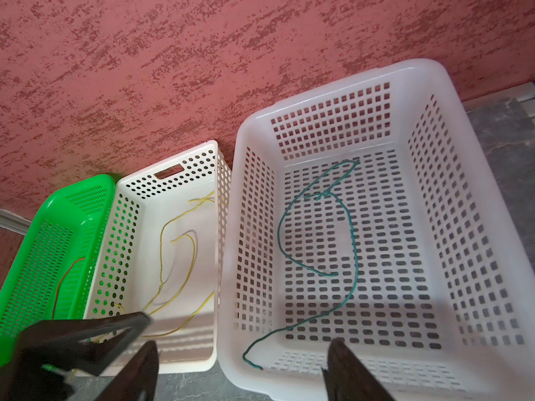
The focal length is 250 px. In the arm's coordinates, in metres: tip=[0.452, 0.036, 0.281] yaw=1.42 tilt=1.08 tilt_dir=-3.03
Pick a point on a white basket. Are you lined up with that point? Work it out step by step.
White basket: pixel (445, 323)
Spot straight below the gripper: (337, 374)
Gap right in the image ≈ 0.121 m
Gap up in the image ≈ 0.044 m
Image right, in the arm's axes = (cos(yaw), sin(yaw)) = (cos(1.42), sin(1.42)) = (0.150, 0.989)
Image up, in the arm's axes = (-sin(yaw), cos(yaw)) = (-0.989, 0.150)
Move = gap right * image right + gap up * image up = 0.121 * (0.150, 0.989) + 0.044 * (-0.989, 0.150) = (-0.025, 0.126) m
New position = tip + move = (0.452, 0.036) + (-0.025, 0.126) = (0.427, 0.162) m
Length of the move = sqrt((-0.025)^2 + 0.126^2) = 0.128 m
Lined up (within 0.02 m)? 0.128 >= 0.02, so no
